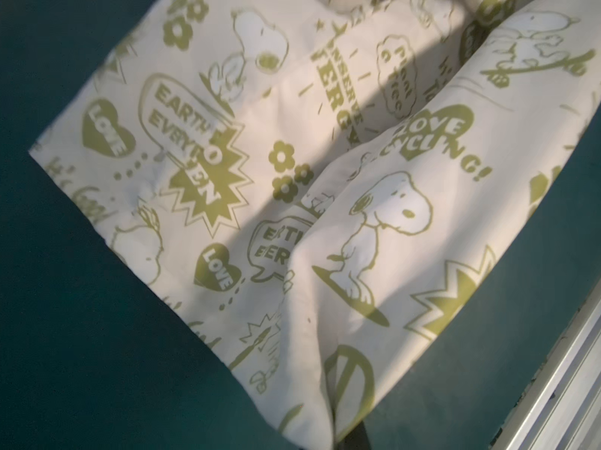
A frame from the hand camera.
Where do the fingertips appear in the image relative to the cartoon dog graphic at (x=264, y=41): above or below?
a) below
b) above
a

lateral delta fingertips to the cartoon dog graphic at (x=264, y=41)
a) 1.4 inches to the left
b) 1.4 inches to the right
a

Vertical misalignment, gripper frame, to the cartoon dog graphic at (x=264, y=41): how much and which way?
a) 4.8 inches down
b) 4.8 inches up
b

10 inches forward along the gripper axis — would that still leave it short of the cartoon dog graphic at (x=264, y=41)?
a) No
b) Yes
a

